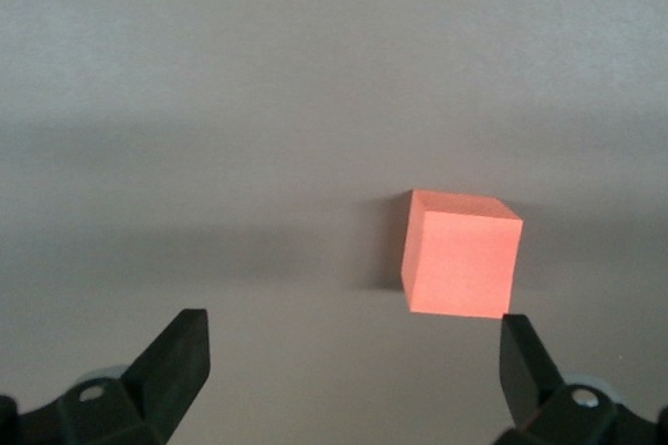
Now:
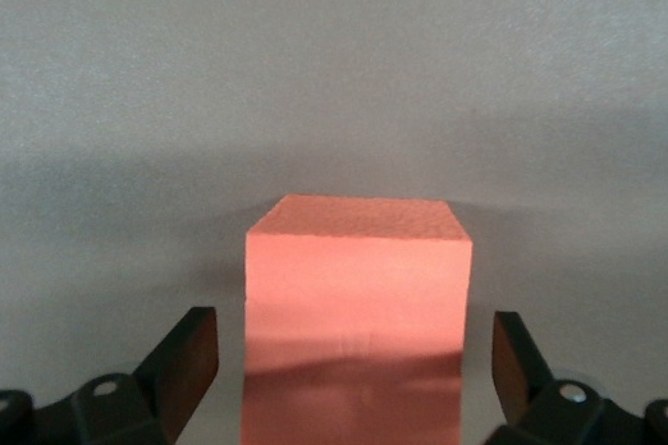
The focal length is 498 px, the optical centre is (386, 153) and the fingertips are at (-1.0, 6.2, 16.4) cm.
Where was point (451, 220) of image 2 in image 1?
[502, 206]
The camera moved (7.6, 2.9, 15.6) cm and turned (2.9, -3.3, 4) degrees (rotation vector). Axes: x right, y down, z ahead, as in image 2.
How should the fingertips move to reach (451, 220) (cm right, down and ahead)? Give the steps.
Same point in image 1: (502, 206)
Lens distortion: small
With the camera's turn undone = (502, 206) rotated by (-2.9, 3.3, -4) degrees = (538, 223)
Shift in x = 538 - 451 = 87 px
Pixels from centre = 538 - 386 = 152 px
Depth = (focal length * move right - pixels from centre * move ahead) / shift = (498 * 7.6 - 152 * 15.6) / 87 = (3784.8 - 2371.2) / 87 = 1413.6 / 87 = 16.2 cm
Right of the camera = (x - centre x) * depth / focal length = (451 - 386) * 16.2 / 498 = 2.1 cm
Down from the camera = (y - centre y) * depth / focal length = (220 - 153) * 16.2 / 498 = 2.2 cm
From the fingertips = (right, down, depth) - fingertips = (2.1, 2.2, 16.2) - (-1.0, 6.2, 16.4) = (3.1, -4.0, -0.2) cm
If I closed now, would that point be between the fingertips? no
